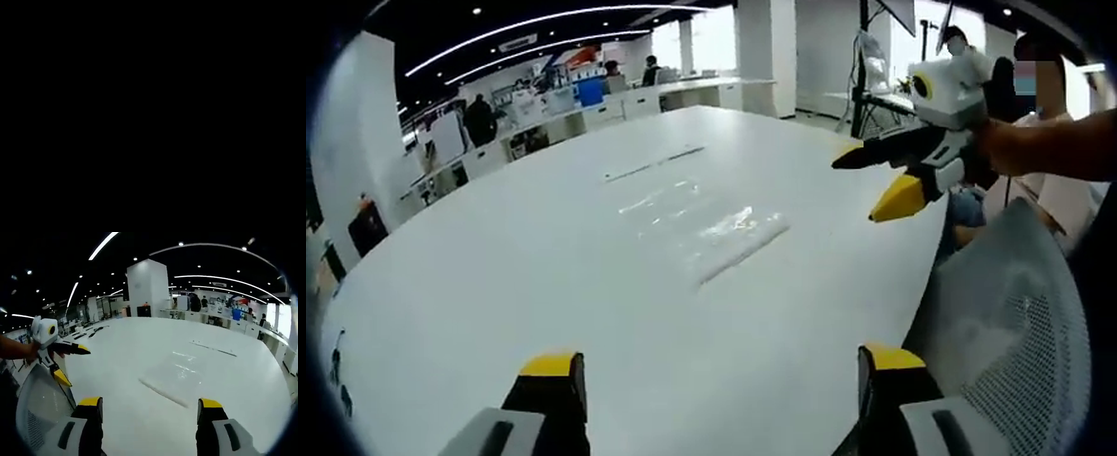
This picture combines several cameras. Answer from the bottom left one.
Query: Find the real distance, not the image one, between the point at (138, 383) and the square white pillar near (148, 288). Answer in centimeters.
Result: 279 cm
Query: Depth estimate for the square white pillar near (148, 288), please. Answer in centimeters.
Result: 235 cm
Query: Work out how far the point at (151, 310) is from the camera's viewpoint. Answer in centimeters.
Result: 262 cm
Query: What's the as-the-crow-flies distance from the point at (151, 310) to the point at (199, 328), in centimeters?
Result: 207 cm
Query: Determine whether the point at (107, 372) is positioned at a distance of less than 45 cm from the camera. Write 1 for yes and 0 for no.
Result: 1
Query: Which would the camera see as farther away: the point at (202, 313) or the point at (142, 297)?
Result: the point at (142, 297)
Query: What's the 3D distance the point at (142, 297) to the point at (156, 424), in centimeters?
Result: 300 cm
